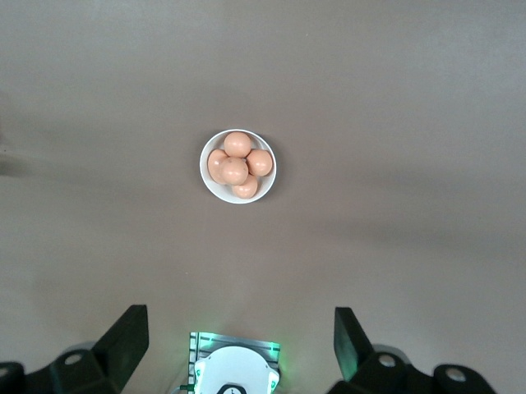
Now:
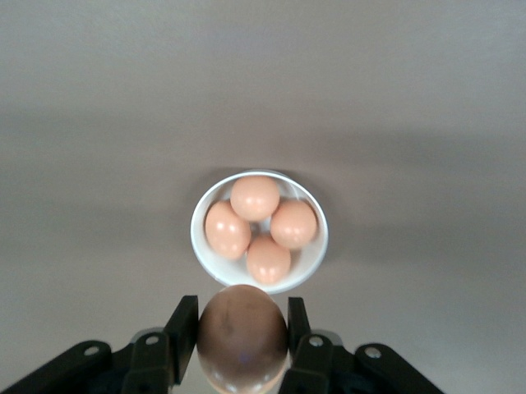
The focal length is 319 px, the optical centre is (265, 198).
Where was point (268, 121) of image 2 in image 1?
[250, 103]
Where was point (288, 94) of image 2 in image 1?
[262, 89]
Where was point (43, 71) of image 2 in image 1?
[126, 65]
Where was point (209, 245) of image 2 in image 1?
[209, 173]
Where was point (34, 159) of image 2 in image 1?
[111, 116]
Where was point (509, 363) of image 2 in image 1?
[396, 276]
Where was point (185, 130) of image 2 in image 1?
[202, 105]
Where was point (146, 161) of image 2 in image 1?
[178, 122]
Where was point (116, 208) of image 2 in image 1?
[156, 150]
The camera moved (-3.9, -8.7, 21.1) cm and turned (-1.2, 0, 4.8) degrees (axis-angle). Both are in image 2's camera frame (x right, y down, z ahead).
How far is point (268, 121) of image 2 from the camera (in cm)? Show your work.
In image 1: (250, 103)
Lens distortion: small
Corrected for the turn = (250, 103) rotated by (1.2, 0, -4.8) degrees = (242, 97)
Shift in x = 242 - 268 = -26 px
Pixels from centre = 242 - 265 = -23 px
Depth = (focal length * move right - pixels from centre * move ahead) / shift = (319 * (-3.9) - (-23) * 21.1) / (-26) = (-1244.1 - (-485.3)) / (-26) = -758.8 / (-26) = 29.2 cm
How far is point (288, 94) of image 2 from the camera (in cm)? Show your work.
In image 1: (262, 89)
Lens distortion: small
Corrected for the turn = (262, 89) rotated by (1.2, 0, -4.8) degrees = (253, 82)
Shift in x = 253 - 288 = -35 px
Pixels from centre = 253 - 265 = -12 px
Depth = (focal length * move right - pixels from centre * move ahead) / shift = (319 * (-3.9) - (-12) * 21.1) / (-35) = (-1244.1 - (-253.2)) / (-35) = -990.9 / (-35) = 28.3 cm
